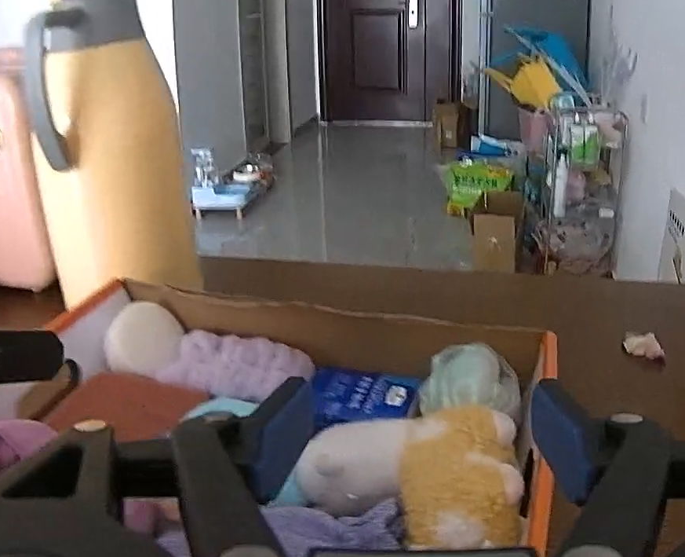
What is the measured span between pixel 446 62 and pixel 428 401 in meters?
4.328

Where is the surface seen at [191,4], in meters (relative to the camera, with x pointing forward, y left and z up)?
(2.624, 0.788, 1.339)

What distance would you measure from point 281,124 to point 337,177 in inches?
33.71

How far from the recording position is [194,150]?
289.2 cm

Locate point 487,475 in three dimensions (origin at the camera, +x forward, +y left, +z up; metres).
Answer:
(0.235, -0.060, -0.085)

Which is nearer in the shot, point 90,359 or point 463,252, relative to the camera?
point 90,359

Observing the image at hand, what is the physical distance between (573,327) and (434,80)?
419.2cm

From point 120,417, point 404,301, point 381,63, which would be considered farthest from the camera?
point 381,63

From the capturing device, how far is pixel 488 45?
2632 millimetres

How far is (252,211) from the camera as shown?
9.822 feet

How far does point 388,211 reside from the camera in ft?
9.510

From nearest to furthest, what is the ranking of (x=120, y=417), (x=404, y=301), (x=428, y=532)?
(x=428, y=532) → (x=120, y=417) → (x=404, y=301)

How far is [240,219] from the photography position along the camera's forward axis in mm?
2912

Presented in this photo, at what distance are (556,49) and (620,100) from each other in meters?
0.471

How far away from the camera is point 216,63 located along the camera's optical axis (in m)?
2.998

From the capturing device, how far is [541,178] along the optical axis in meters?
2.140

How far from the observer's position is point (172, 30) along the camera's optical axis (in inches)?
98.42

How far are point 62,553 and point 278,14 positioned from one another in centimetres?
414.6

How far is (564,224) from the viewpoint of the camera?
6.267ft

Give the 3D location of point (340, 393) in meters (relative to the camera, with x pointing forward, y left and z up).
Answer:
(0.361, 0.002, -0.072)

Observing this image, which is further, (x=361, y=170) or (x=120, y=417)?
(x=361, y=170)

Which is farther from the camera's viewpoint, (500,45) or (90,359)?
(500,45)

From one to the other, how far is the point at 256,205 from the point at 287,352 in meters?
2.766
